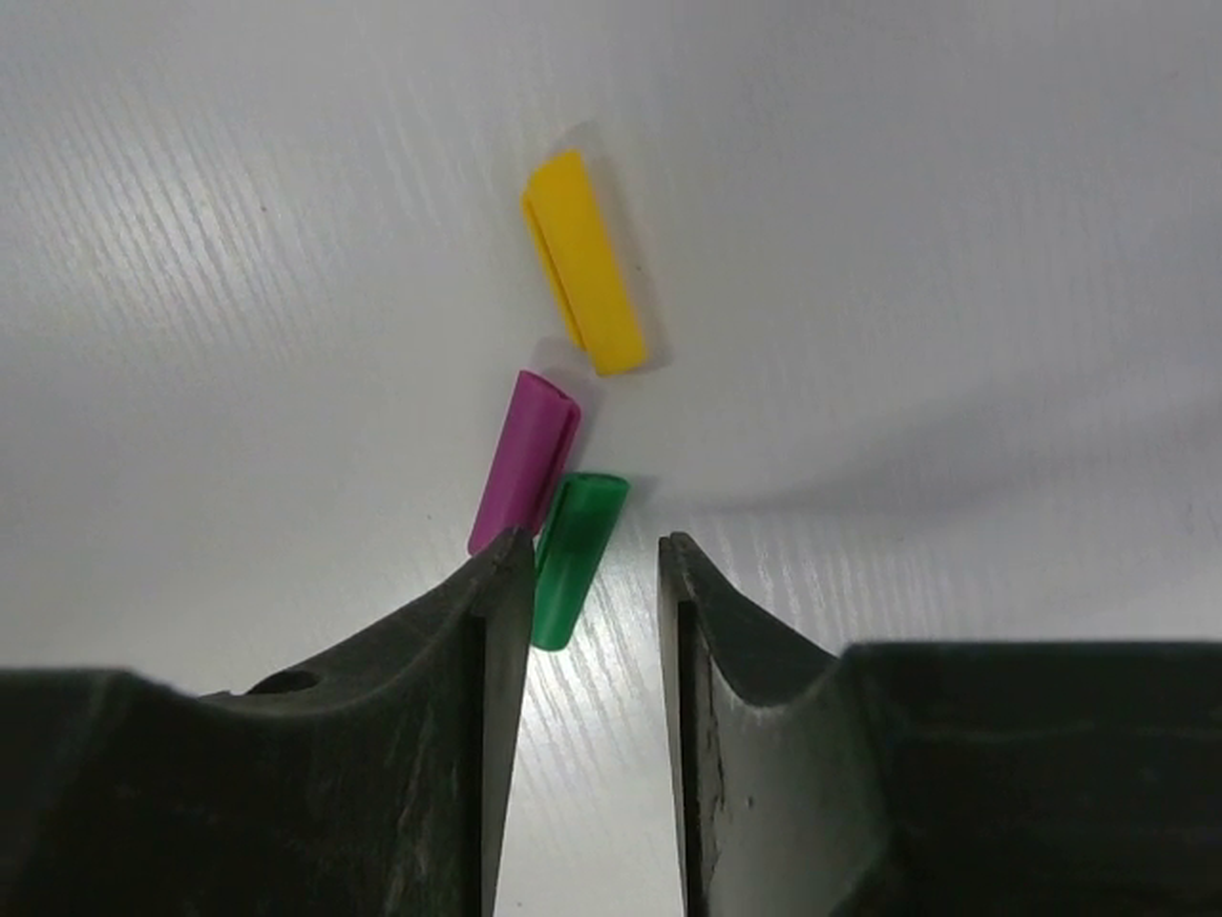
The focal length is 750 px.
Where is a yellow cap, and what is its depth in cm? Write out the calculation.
Location: (558, 201)
Endpoints: (546, 164), (616, 372)
Size in pixels = sqrt((616 - 546)^2 + (372 - 164)^2) = 219 px
Real size: about 4.1 cm
Depth = focal length * real size / size in pixels = 750 * 4.1 / 219 = 14.0 cm
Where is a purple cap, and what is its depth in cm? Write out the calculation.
Location: (541, 419)
Endpoints: (492, 460), (558, 480)
Size in pixels = sqrt((558 - 492)^2 + (480 - 460)^2) = 69 px
Real size: about 1.4 cm
Depth = focal length * real size / size in pixels = 750 * 1.4 / 69 = 15.2 cm
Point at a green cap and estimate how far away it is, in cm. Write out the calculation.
Location: (587, 505)
Endpoints: (533, 644), (598, 474)
Size in pixels = sqrt((598 - 533)^2 + (644 - 474)^2) = 182 px
Real size: about 4.1 cm
Depth = focal length * real size / size in pixels = 750 * 4.1 / 182 = 16.9 cm
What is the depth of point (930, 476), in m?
0.15
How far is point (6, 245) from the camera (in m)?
0.16
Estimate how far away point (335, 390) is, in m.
0.16
